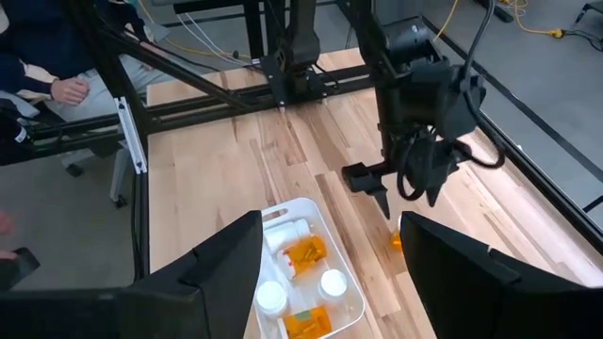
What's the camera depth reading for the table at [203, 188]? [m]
0.60 meters
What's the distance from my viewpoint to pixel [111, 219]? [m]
1.55 meters
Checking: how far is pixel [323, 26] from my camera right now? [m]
2.73 meters
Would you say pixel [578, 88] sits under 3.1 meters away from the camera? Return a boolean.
true
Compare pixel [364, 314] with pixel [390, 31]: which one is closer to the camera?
pixel [390, 31]
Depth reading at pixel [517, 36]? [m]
2.70 meters
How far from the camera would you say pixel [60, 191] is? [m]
1.66 meters
